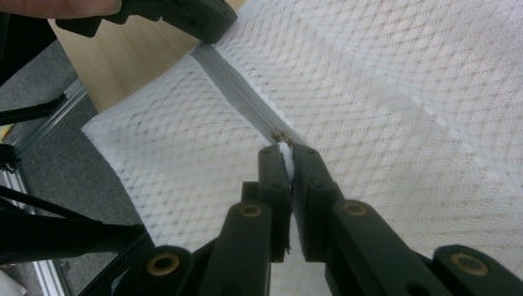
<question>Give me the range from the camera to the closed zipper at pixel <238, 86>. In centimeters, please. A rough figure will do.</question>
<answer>17 cm</answer>
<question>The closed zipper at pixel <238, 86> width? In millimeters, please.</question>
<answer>16 mm</answer>
